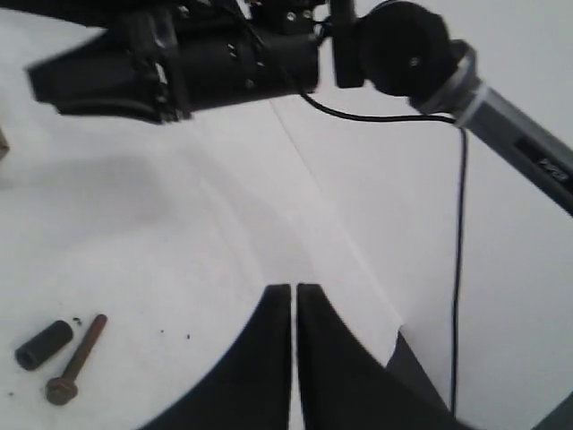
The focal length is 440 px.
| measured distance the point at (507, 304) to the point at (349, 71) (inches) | 23.4 |
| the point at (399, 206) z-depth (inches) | 31.4 |
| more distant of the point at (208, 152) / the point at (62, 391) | point at (208, 152) |
